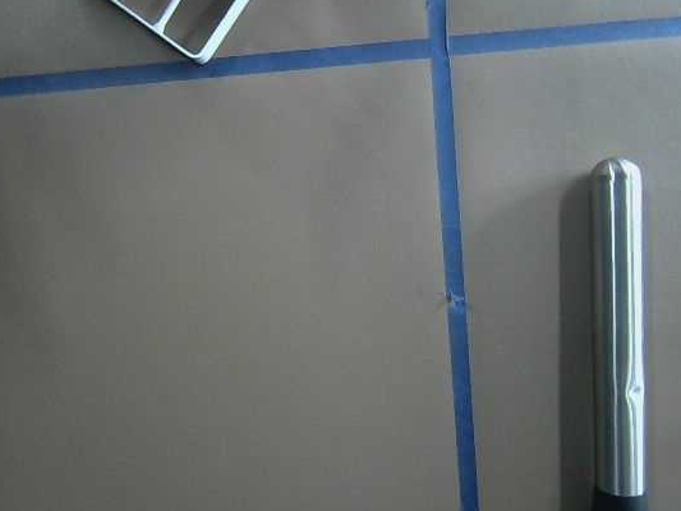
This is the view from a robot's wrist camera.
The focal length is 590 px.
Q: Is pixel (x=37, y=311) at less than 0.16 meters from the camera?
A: No.
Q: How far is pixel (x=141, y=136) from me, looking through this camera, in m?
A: 0.313 meters or so.
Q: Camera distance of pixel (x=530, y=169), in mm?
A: 315 millimeters or so.
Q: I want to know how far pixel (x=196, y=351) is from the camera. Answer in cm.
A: Roughly 32.4 centimeters.
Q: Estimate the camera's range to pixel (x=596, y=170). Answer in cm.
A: About 30.8 centimeters.
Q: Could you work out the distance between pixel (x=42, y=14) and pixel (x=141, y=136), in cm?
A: 8.0 centimeters or so.
